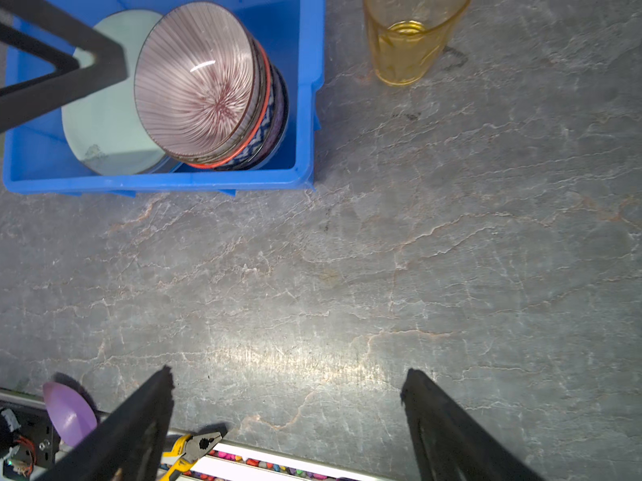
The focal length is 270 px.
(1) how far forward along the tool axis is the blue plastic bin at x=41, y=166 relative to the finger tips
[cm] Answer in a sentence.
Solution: Only counting the approach direction, the blue plastic bin at x=41, y=166 is forward of the fingertip plane by 28.0 cm.
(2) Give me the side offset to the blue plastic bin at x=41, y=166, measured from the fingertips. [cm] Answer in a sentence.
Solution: Relative to the jaws, the side-to-side position of the blue plastic bin at x=41, y=166 is 30.7 cm to the left.
